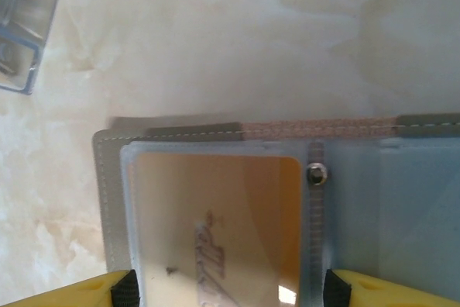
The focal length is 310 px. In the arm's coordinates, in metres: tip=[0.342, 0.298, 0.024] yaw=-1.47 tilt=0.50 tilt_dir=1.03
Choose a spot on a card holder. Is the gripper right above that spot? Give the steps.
Card holder: pixel (393, 213)
Where the gripper would land: (235, 280)
Gap right in the image ~ 0.044 m
Gap up in the image ~ 0.024 m
Image right, in the arm's axes = (cos(yaw), sin(yaw)) = (cos(-1.47), sin(-1.47)) = (0.101, -0.995)
Image up, in the arm's axes = (-sin(yaw), cos(yaw)) = (0.995, 0.101)
Move = gap right * image right + gap up * image up = 0.044 * (0.101, -0.995) + 0.024 * (0.995, 0.101) = (0.028, -0.041) m
New position = tip + move = (0.342, 0.298) + (0.028, -0.041) = (0.370, 0.257) m
Distance to move = sqrt(0.028**2 + (-0.041)**2) = 0.050 m
Lined up (within 0.02 m)? 0.050 >= 0.02, so no
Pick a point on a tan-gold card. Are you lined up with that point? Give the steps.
Tan-gold card: pixel (214, 236)
Where the gripper would land: (235, 280)
Gap right in the image ~ -0.007 m
Gap up in the image ~ 0.014 m
Image right, in the arm's axes = (cos(yaw), sin(yaw)) = (cos(-1.47), sin(-1.47)) = (0.101, -0.995)
Image up, in the arm's axes = (-sin(yaw), cos(yaw)) = (0.995, 0.101)
Move = gap right * image right + gap up * image up = -0.007 * (0.101, -0.995) + 0.014 * (0.995, 0.101) = (0.013, 0.008) m
New position = tip + move = (0.342, 0.298) + (0.013, 0.008) = (0.355, 0.306) m
Distance to move = sqrt(0.013**2 + 0.008**2) = 0.015 m
Lined up (within 0.02 m)? 0.015 < 0.02, so yes
